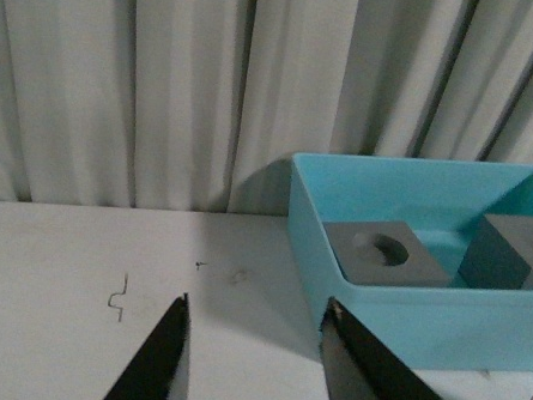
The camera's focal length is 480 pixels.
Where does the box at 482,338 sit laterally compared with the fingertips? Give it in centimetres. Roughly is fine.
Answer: 23 centimetres to the right or so.
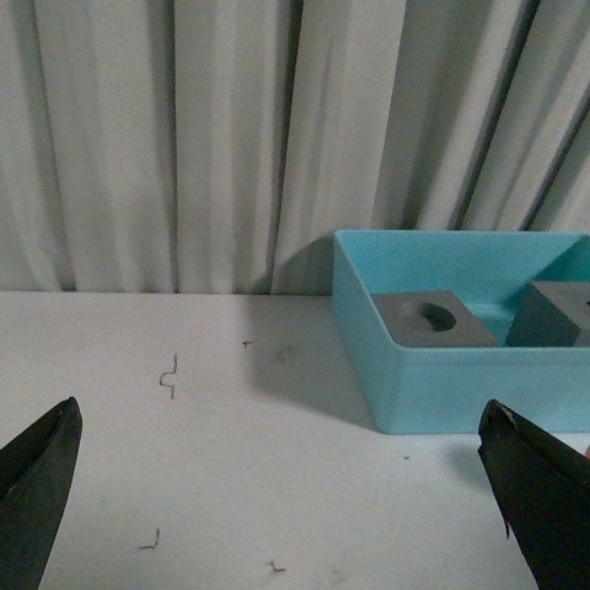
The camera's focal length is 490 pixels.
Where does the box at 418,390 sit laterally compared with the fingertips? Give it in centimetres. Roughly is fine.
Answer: 15 centimetres to the right or so.
